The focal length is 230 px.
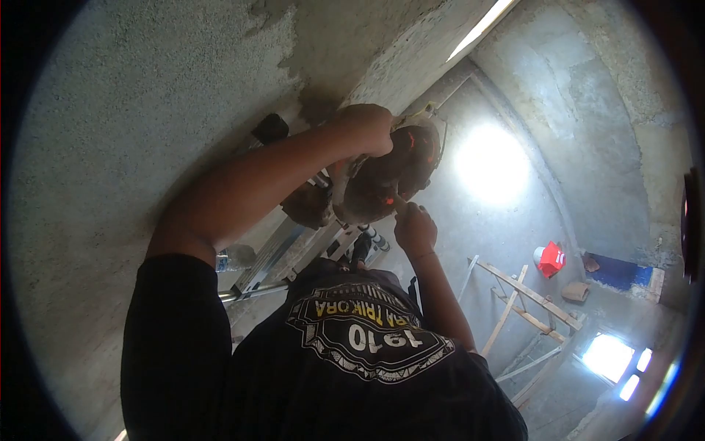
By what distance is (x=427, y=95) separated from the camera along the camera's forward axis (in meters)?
1.893

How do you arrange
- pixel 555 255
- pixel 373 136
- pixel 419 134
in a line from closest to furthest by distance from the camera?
pixel 373 136, pixel 419 134, pixel 555 255

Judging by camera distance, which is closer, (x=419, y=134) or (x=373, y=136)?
(x=373, y=136)

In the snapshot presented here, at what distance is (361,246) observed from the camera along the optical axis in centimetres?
127.3

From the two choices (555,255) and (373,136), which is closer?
(373,136)

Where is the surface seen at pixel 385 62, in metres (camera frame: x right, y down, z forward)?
(0.080, -0.390, 0.437)

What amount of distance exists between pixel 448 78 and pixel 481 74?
1.602 feet

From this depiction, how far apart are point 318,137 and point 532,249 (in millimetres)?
2962

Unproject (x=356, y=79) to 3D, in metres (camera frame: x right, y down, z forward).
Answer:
(0.009, -0.309, 0.413)

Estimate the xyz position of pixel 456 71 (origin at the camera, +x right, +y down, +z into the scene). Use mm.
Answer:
(1097, -1628, 1806)

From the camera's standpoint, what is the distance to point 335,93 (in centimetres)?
39.9

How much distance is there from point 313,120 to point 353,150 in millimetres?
206

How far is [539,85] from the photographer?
4.369 ft

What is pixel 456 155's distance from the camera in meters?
2.154

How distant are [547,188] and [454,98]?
1582 millimetres

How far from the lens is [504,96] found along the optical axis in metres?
1.811

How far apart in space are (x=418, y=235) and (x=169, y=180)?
42.8 centimetres

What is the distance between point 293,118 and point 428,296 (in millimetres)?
414

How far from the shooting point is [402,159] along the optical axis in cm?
54.9

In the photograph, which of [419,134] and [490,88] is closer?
[419,134]

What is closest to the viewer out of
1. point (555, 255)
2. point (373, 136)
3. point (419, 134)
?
point (373, 136)

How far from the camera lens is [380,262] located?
1.975 m

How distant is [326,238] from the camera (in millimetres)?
845
